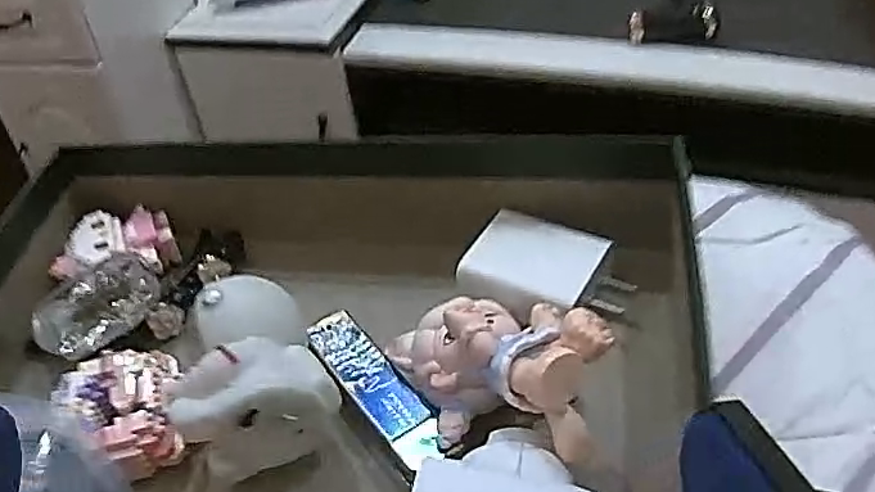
> Is the white toy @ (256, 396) thinner than 7.5 centimeters across?
A) No
B) Yes
B
> Without touching the camera, which way should the white toy be moved sideways so that it's centred horizontally in the frame?
A) left
B) right
B
